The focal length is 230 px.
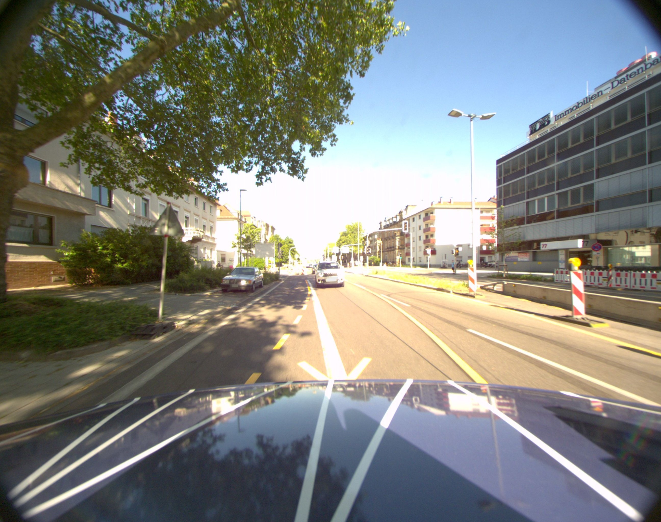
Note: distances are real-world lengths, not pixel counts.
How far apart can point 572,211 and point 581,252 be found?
5089mm

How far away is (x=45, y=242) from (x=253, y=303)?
1340cm

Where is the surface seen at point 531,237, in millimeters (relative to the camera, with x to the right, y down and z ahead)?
(25743, -3310, 29932)

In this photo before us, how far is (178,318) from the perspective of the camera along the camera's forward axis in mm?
7222

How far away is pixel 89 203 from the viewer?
48.8 ft

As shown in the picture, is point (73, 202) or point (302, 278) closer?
point (73, 202)

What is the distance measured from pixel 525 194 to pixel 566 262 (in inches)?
397

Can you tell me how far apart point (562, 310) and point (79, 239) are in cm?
2238

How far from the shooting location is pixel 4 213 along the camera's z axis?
4.63 m

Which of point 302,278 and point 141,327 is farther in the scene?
point 302,278

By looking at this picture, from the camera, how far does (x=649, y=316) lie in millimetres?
4872

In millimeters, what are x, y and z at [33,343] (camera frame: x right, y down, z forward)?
(-4854, 1293, 3774)

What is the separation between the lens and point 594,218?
76.5ft

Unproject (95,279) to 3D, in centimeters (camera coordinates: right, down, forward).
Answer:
(-1302, 87, 1278)

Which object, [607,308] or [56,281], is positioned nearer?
[607,308]

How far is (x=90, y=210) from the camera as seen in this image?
1488cm

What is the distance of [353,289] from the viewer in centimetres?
1394

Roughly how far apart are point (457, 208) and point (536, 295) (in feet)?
177

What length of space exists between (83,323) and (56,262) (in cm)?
1468

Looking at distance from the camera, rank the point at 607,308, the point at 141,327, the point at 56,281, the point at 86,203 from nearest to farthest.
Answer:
1. the point at 141,327
2. the point at 607,308
3. the point at 56,281
4. the point at 86,203

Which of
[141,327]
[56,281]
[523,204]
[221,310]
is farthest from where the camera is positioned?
[523,204]

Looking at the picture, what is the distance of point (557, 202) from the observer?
26946 mm

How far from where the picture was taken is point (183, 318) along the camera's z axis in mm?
7301
